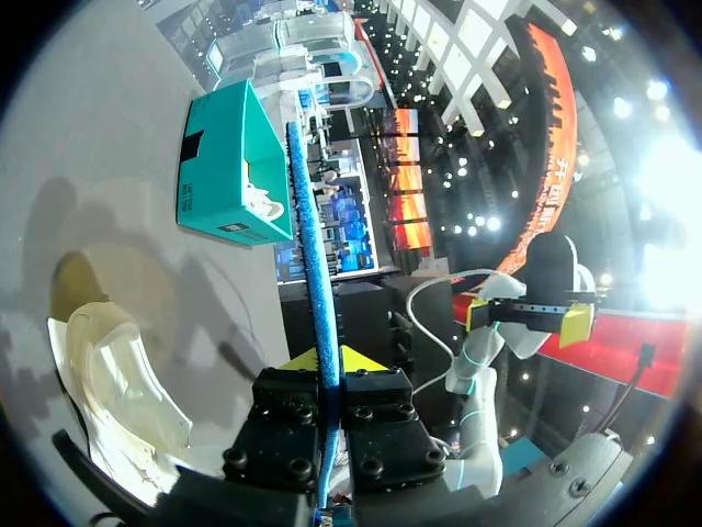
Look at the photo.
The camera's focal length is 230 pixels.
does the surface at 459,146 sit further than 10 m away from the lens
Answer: No
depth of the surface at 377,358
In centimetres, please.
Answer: It's roughly 251 cm from the lens.
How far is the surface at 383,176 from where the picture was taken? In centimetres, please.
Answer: The camera is 615 cm from the surface at 383,176.
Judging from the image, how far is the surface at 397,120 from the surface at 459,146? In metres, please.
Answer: Roughly 2.08 m in a straight line.
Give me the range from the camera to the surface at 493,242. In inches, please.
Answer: That's 172 in.
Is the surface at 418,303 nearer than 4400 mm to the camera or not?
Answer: Yes
